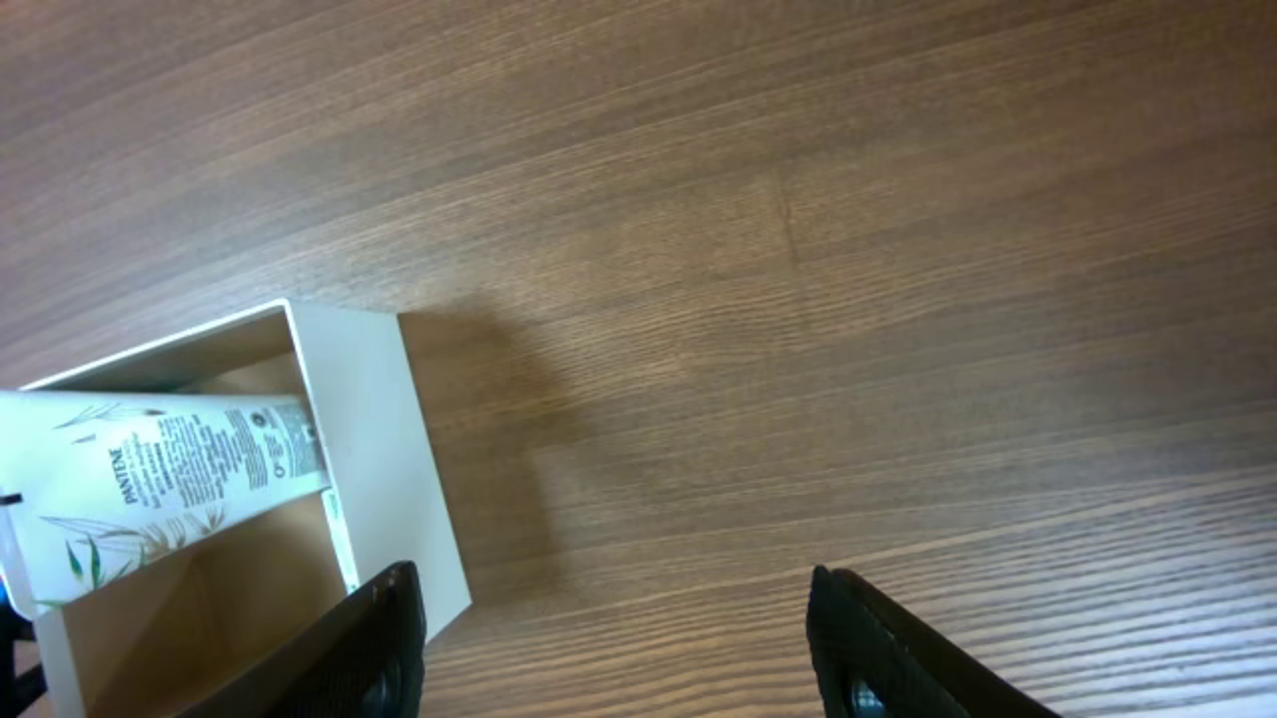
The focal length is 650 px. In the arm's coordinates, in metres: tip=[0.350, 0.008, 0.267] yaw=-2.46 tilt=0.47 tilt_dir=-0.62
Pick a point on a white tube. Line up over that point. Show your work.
White tube: pixel (134, 469)
Where the gripper would land: (700, 430)
Gap right in the picture ≈ -0.202 m
Gap up in the picture ≈ -0.005 m
Picture right, in the arm's axes = (cos(yaw), sin(yaw)) = (cos(-2.46), sin(-2.46)) = (-0.777, -0.630)
Picture up, in the arm's axes = (-sin(yaw), cos(yaw)) = (0.630, -0.777)
Move = gap right × picture right + gap up × picture up = -0.202 × (-0.777, -0.630) + (-0.005) × (0.630, -0.777) = (0.154, 0.131) m
Target = tip + move = (0.350, 0.008) + (0.154, 0.131) = (0.504, 0.139) m
Distance to move = √(0.154² + 0.131²) = 0.202 m
Already lined up (within 0.02 m)? 0.202 ≥ 0.02, so no
